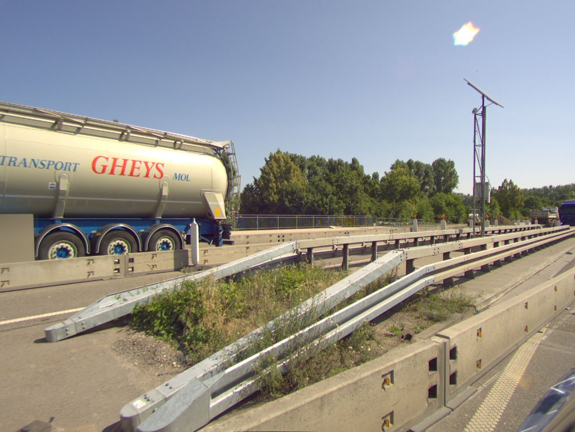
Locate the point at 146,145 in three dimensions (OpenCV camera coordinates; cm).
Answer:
(-402, -192, 999)

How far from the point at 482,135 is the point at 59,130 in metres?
14.5

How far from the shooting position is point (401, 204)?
166 ft

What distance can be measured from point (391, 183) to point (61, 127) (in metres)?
48.8

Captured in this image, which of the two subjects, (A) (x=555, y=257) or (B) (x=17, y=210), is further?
(A) (x=555, y=257)

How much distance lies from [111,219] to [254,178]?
40532mm

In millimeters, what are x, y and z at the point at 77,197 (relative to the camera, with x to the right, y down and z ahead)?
(-5146, -433, 8557)

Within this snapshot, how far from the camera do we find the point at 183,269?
9.08 metres

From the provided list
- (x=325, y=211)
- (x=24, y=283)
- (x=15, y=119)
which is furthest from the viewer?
(x=325, y=211)

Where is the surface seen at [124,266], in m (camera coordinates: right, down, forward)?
(-3.79, 1.14, 8.21)

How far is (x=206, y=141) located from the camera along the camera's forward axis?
1124 centimetres

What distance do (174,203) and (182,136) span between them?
196cm

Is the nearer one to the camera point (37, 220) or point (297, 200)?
point (37, 220)

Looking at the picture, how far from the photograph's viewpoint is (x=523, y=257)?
38.3 feet

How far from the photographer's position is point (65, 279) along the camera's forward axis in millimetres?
7315

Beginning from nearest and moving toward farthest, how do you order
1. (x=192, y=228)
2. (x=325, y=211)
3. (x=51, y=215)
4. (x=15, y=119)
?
1. (x=15, y=119)
2. (x=51, y=215)
3. (x=192, y=228)
4. (x=325, y=211)

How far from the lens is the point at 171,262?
29.7 ft

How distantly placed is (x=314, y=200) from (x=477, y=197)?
25561mm

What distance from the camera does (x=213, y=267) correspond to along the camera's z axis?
387 inches

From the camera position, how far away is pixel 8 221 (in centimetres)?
784

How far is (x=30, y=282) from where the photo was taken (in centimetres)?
686

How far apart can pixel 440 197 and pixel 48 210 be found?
82.9 metres

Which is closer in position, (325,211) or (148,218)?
(148,218)
